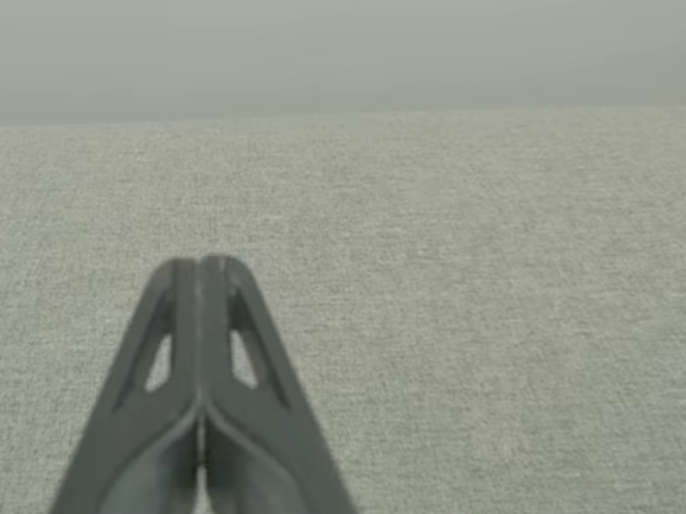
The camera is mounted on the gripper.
Query: Does the point at (565, 385) lie beyond 30in of the camera?
[1] Yes
[2] No
Result: 2
Query: Does the point at (16, 509) lie beyond 5.5in of the camera?
[1] Yes
[2] No
Result: 1
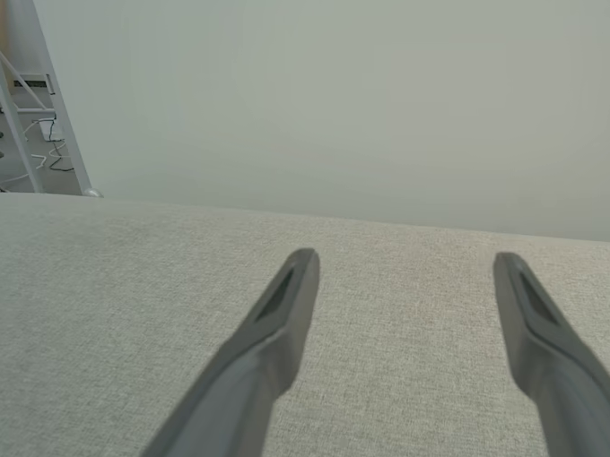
Query: Does the point at (590, 378) lie beyond 5in of the camera?
[1] No
[2] Yes
Result: 1
Query: Does the point at (325, 338) lie beyond 9in of the camera?
[1] No
[2] Yes
Result: 2
